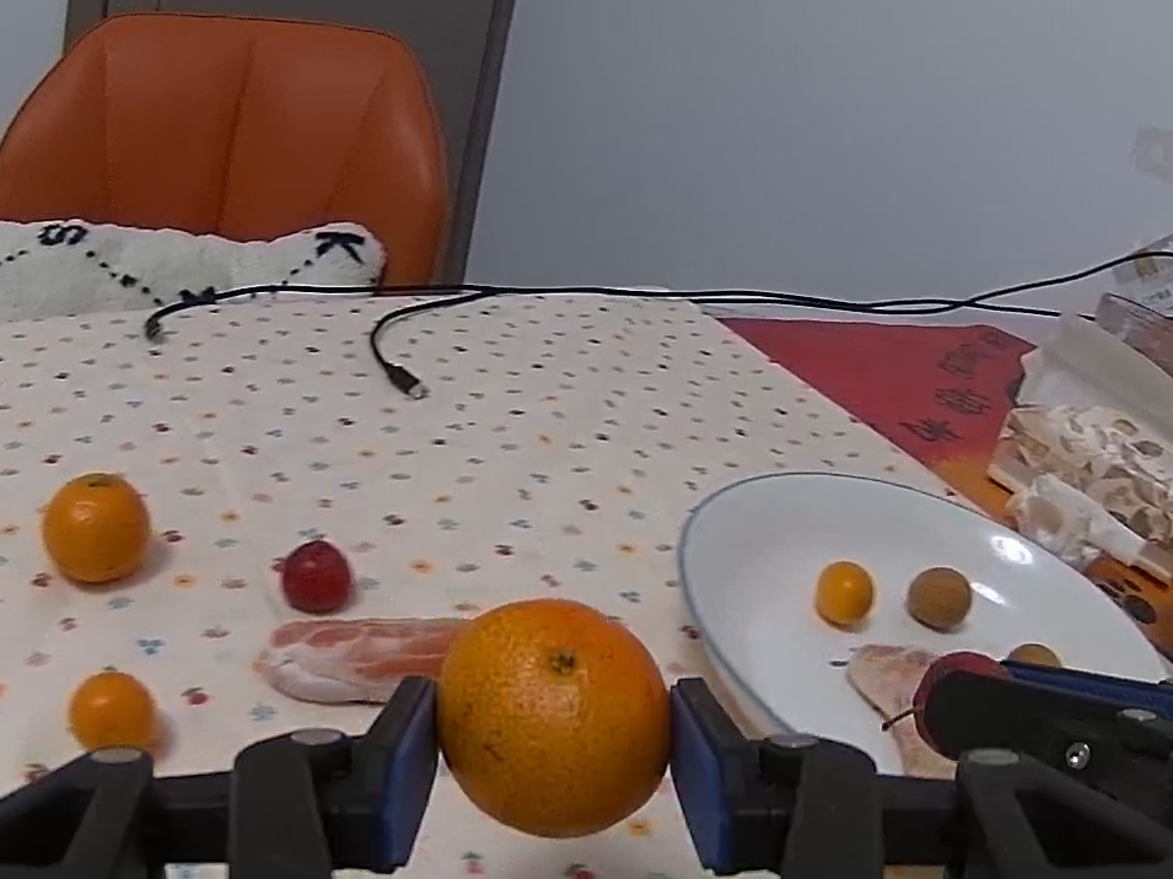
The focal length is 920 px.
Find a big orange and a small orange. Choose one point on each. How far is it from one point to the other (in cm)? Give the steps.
Big orange: pixel (550, 695), depth ≈ 13.7 cm
Small orange: pixel (92, 523), depth ≈ 27.6 cm
Gap in the image plane ≈ 15.6 cm
Depth gap = 27.6 - 13.7 = 13.9 cm
Total distance = sqrt(gap in the image plane^2 + depth gap^2) = sqrt(15.6^2 + 13.9^2) = 20.9 cm
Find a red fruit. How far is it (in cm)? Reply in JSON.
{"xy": [318, 580], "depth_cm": 29.8}
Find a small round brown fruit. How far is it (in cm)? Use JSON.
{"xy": [939, 596], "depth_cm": 35.1}
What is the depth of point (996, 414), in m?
0.664
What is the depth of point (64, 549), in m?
0.274
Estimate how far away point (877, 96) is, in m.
1.050
